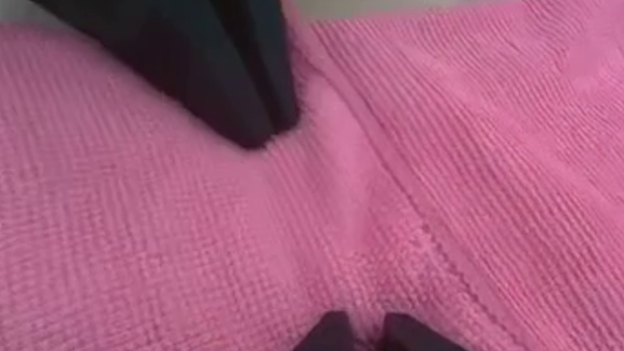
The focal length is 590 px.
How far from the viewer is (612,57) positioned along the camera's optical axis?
178mm

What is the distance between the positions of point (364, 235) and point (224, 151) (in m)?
0.037

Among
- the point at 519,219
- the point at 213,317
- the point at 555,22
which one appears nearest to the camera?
the point at 213,317

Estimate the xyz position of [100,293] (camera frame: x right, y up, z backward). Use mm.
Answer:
(-39, -22, -107)

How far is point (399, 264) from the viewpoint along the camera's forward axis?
0.397ft

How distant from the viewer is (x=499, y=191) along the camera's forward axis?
0.138m

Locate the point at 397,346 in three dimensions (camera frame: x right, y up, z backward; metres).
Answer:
(0.014, -0.028, -0.093)

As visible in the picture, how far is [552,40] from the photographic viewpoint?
0.588 feet

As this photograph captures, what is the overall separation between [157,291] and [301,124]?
0.183ft

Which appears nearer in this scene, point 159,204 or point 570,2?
point 159,204

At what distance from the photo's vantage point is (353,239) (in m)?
0.124

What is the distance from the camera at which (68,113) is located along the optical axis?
131 millimetres

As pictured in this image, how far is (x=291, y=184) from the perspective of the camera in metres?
0.132

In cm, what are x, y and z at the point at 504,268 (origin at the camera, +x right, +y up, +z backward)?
(4.1, -2.0, -12.5)

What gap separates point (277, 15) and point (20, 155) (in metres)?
0.064

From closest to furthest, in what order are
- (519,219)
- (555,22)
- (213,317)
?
1. (213,317)
2. (519,219)
3. (555,22)

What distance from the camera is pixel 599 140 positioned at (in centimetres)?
15.7

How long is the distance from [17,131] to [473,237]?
0.328 ft

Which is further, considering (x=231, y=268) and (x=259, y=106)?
(x=259, y=106)

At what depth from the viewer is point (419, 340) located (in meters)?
0.089

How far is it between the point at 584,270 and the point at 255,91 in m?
0.083

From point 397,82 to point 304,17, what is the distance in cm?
3.2

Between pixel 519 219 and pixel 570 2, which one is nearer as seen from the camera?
pixel 519 219
